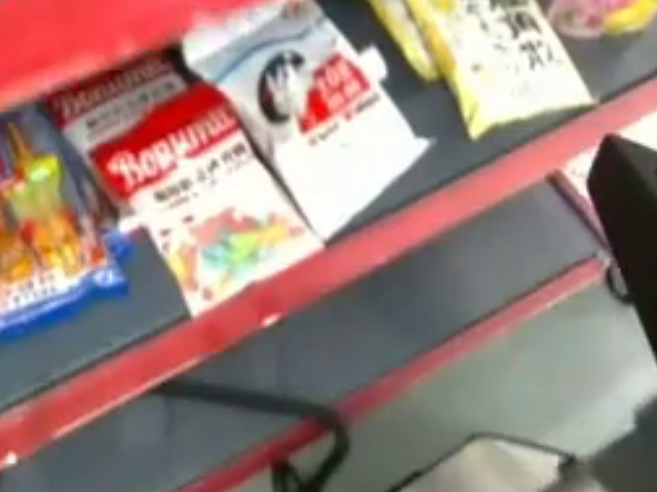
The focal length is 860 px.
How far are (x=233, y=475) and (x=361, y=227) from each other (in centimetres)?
46.8

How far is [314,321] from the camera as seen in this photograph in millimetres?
1127

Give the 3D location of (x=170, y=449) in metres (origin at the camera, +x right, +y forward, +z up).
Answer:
(-0.191, 1.025, -0.245)

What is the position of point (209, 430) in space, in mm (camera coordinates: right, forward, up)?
(-146, 1044, -225)

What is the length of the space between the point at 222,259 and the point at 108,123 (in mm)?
152

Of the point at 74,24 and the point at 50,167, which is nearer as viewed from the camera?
the point at 74,24

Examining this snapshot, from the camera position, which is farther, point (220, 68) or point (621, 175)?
point (220, 68)

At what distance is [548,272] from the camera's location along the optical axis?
123.6 centimetres

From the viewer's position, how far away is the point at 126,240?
2.211ft

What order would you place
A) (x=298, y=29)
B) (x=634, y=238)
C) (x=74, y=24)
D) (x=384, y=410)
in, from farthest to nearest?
(x=384, y=410), (x=298, y=29), (x=74, y=24), (x=634, y=238)

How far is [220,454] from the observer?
1040mm

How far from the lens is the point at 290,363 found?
109.5cm

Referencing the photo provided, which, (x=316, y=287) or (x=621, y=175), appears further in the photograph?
(x=316, y=287)

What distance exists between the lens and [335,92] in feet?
2.420

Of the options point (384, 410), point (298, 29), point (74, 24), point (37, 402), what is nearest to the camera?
point (74, 24)

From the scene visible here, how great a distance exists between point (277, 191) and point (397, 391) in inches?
21.16

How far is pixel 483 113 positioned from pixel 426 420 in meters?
0.531

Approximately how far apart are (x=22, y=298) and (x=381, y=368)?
599mm

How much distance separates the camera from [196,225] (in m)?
0.677

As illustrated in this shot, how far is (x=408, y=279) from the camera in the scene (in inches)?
46.50

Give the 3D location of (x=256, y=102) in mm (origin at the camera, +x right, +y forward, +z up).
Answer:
(-61, 713, 120)

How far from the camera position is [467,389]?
1.216 meters

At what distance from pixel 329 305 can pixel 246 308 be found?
444 millimetres
